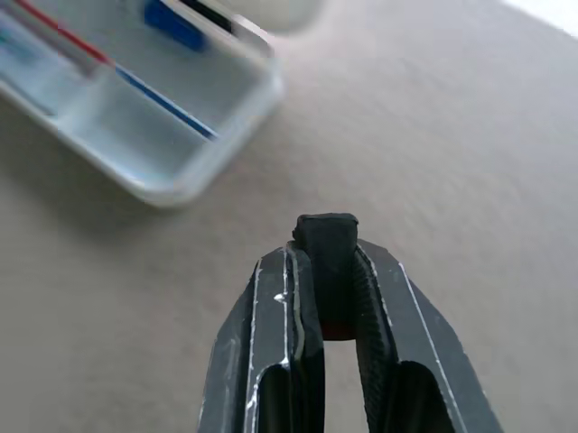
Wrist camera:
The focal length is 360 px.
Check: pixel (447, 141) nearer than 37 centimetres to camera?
Yes.

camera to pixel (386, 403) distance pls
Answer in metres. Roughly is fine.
0.06 metres.

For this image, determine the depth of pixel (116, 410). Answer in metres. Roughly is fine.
0.13 metres.

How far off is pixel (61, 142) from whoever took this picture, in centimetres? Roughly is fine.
16 centimetres.

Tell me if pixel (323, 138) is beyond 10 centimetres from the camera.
Yes.

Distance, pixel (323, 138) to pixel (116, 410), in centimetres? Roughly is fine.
14 centimetres.

